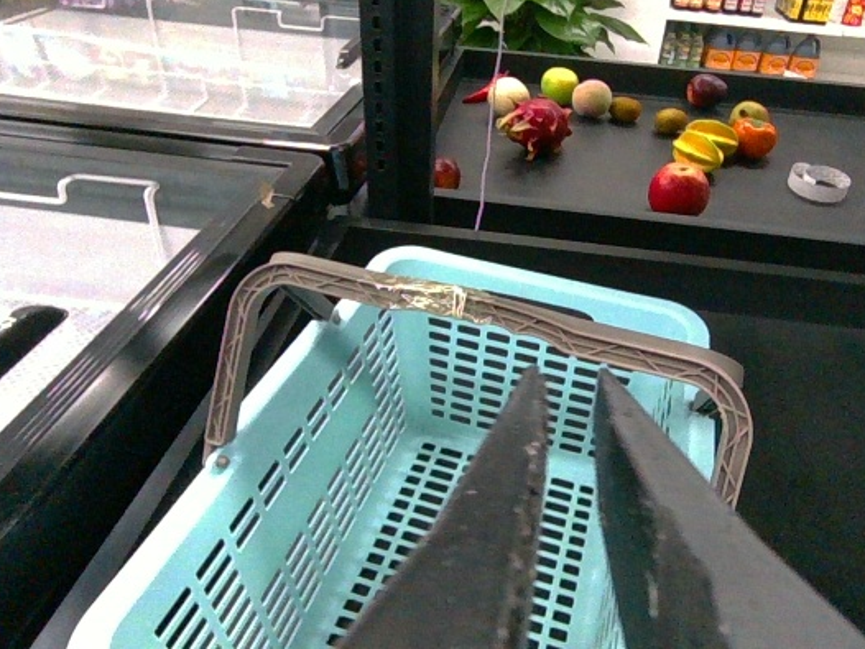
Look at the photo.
fingertip-to-basket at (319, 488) displacement: Left: 144 millimeters; down: 322 millimeters; forward: 259 millimeters.
